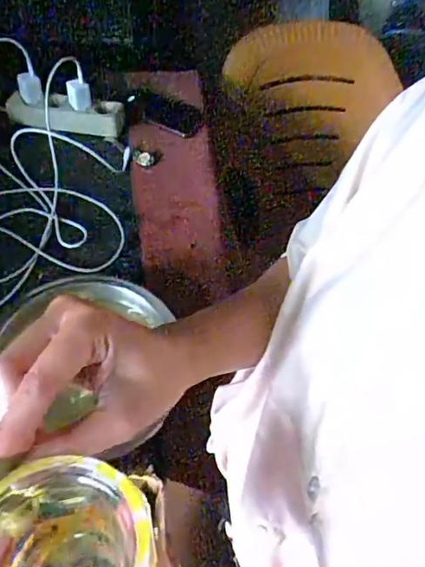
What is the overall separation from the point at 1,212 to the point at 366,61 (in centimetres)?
74.1

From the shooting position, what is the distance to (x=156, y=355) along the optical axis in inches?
9.87

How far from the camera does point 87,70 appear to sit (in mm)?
896

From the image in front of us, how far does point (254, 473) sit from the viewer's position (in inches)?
12.86

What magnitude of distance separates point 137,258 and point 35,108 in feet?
1.208

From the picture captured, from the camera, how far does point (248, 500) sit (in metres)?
0.328

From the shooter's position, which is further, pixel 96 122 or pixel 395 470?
pixel 96 122

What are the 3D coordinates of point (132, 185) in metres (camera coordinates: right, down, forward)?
(-0.130, -0.158, 0.806)

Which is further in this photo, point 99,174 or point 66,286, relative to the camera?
point 99,174

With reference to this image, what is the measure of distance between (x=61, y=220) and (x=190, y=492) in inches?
17.62

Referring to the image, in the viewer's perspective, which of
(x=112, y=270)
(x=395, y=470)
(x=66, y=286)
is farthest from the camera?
(x=112, y=270)

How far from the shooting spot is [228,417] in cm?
37.1

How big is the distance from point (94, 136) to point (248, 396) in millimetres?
675

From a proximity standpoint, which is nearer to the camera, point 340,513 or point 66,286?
point 340,513

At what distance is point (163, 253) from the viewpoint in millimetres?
745

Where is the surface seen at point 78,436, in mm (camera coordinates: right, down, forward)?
(-59, 68, 222)

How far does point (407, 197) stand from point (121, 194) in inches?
23.25

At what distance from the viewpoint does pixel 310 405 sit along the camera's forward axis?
0.928 feet

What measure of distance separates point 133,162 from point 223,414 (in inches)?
22.34

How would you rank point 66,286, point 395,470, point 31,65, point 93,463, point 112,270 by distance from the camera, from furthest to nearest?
point 31,65, point 112,270, point 66,286, point 395,470, point 93,463

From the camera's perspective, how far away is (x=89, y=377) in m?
0.225

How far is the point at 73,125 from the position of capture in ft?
2.869

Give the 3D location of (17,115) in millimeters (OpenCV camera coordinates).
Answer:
(-342, -295, 872)
